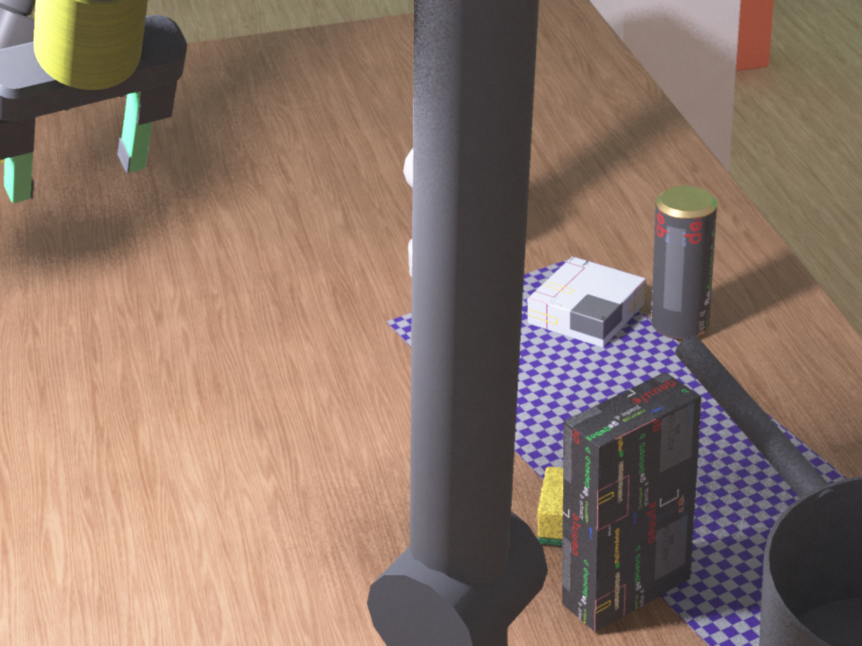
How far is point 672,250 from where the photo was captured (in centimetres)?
150.3

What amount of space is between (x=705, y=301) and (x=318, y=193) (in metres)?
0.468

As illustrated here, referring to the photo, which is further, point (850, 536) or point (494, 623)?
point (850, 536)

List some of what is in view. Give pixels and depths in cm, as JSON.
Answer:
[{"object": "box", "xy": [628, 499], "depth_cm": 120.2}]

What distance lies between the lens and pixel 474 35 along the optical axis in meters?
0.821

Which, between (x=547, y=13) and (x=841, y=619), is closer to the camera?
(x=841, y=619)

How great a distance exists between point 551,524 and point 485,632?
0.955 feet

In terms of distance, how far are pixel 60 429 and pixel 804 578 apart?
0.644 meters

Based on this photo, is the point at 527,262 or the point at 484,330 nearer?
the point at 484,330

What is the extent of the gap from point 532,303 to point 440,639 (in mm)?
575

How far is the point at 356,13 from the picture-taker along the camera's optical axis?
403.4 centimetres

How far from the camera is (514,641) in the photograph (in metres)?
1.251

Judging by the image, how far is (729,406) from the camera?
1.262m

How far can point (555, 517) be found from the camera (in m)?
1.315

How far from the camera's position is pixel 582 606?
1252 millimetres

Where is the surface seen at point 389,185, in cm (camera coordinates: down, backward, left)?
(-14.5, -181.6, 4.4)

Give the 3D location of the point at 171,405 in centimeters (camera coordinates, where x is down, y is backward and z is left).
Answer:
(7.3, -150.6, 22.7)

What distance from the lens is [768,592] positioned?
1127mm
